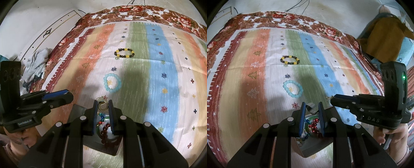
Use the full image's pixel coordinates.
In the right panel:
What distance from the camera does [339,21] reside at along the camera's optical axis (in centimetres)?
86.2

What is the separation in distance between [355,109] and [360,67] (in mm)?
778

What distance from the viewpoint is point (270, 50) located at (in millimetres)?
323

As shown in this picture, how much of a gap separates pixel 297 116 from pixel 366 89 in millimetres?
615

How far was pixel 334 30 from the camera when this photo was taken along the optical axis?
850 mm

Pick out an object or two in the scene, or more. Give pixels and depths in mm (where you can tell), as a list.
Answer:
- yellow-and-dark bracelet [290,60]
- pale blue bracelet [293,89]
- tray [317,148]
- striped bedspread [245,77]: 207 mm
- bent silver ring [311,108]

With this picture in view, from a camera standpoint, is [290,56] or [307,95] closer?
[307,95]

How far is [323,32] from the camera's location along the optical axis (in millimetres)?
797

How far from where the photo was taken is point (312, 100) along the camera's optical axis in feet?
0.928

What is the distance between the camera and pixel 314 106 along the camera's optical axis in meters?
0.126

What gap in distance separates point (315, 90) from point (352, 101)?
188mm

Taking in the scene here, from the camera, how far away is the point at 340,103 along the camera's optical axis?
0.142 m

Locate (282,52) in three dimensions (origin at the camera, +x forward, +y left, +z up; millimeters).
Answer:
(348, 145, 162)

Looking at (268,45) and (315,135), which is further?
(268,45)

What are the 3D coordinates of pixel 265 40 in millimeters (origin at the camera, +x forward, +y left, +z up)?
(346, 265, 257)

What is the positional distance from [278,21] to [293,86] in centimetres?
71.2

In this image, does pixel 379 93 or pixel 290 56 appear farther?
pixel 379 93

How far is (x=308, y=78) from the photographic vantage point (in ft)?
1.082
